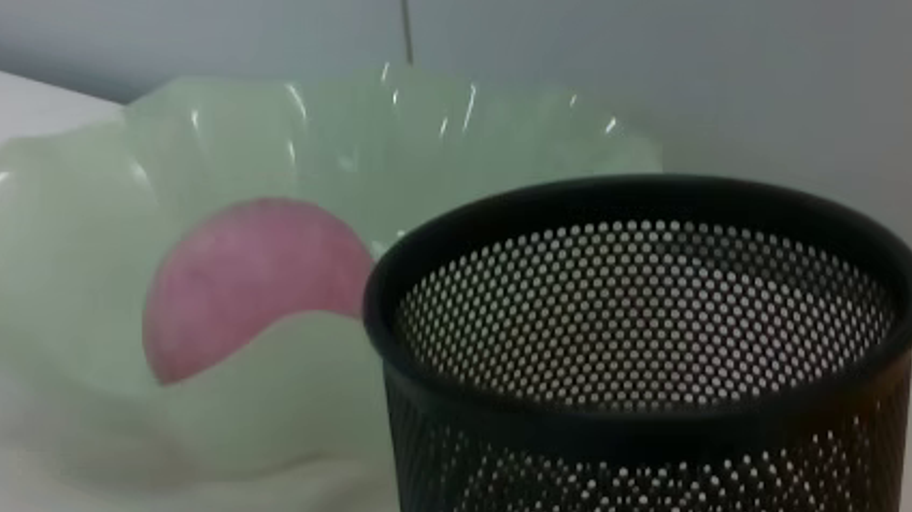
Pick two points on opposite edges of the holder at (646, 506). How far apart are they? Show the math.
True size ~ 7.4 cm
Edges: (401, 501), (900, 501)
Size in the image = 900 - 401 = 499 px
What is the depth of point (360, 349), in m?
0.286
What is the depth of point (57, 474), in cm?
35.7
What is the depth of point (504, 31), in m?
0.480
